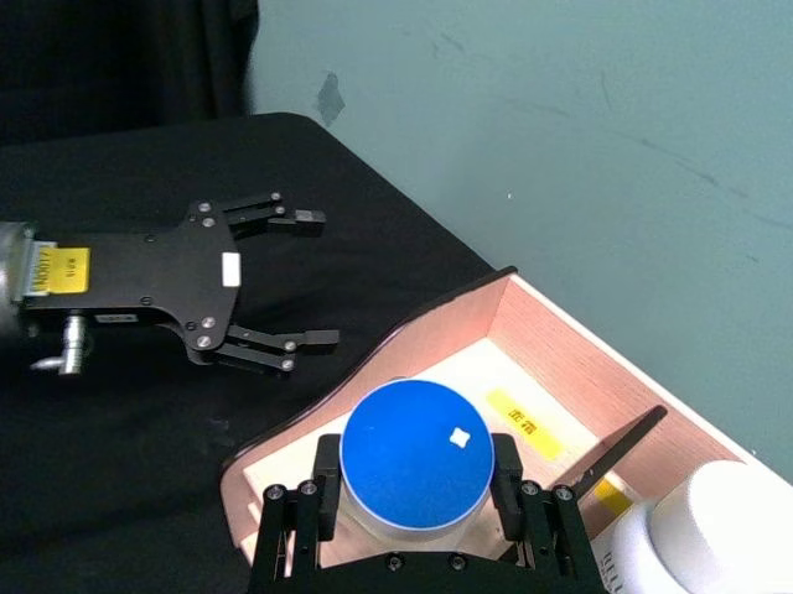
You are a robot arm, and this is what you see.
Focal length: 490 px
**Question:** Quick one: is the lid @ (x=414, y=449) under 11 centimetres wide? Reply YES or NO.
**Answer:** YES

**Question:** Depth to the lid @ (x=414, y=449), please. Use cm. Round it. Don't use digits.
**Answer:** fifteen centimetres

